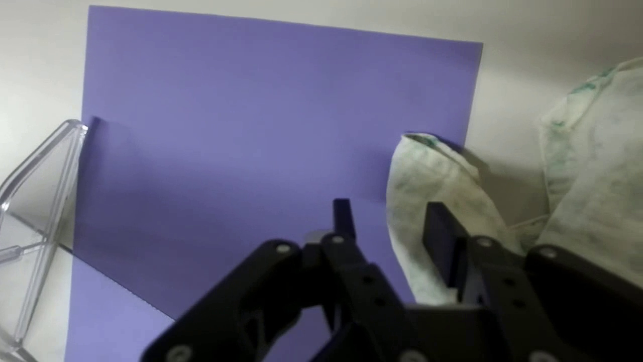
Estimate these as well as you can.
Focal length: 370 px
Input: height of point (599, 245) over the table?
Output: about 45 millimetres
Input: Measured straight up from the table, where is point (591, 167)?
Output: about 30 millimetres
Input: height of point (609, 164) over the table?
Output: about 38 millimetres
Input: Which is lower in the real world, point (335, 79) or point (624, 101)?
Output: point (335, 79)
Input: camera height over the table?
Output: about 227 millimetres
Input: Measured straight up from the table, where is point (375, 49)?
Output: about 0 millimetres
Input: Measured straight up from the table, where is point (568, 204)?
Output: about 31 millimetres
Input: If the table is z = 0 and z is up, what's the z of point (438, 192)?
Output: about 23 millimetres
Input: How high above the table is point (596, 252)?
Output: about 45 millimetres
